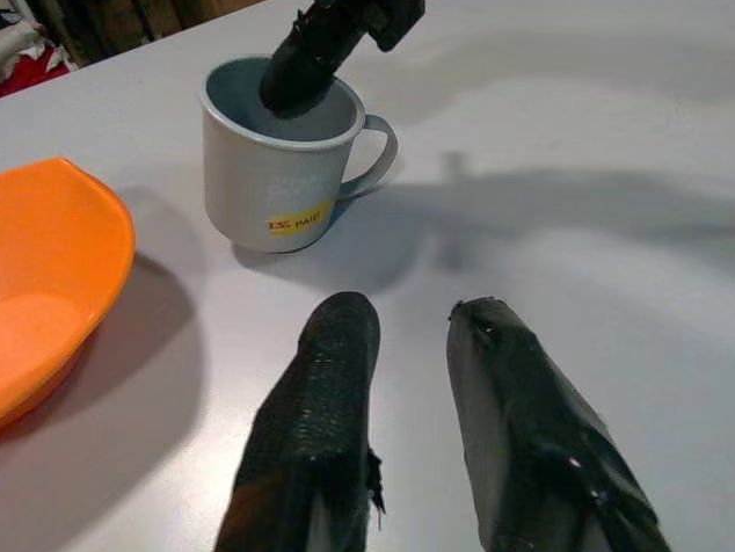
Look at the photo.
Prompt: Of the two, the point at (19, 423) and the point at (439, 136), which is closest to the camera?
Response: The point at (19, 423), it seems.

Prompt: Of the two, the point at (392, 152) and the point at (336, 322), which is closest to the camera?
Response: The point at (336, 322), it seems.

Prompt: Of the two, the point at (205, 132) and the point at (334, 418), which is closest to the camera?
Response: The point at (334, 418), it seems.

